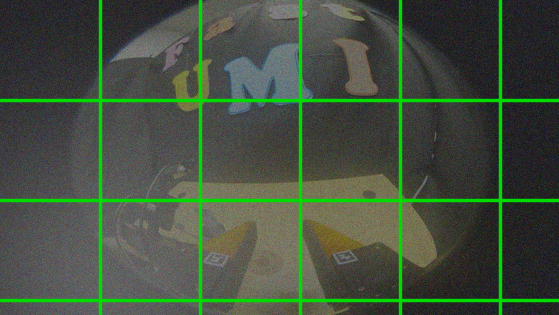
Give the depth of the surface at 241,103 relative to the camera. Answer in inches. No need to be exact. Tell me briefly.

About 21 inches.

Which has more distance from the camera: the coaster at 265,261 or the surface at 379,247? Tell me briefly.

My answer is the coaster at 265,261.

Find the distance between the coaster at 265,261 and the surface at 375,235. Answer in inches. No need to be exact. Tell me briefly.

Best guess: 12 inches.

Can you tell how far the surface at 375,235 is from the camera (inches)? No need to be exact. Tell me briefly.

Somewhere near 11 inches.

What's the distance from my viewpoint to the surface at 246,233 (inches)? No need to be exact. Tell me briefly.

The surface at 246,233 sits about 5 inches away.

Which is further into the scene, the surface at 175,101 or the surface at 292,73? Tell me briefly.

The surface at 175,101.

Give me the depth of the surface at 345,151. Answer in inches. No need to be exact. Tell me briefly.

Roughly 21 inches.

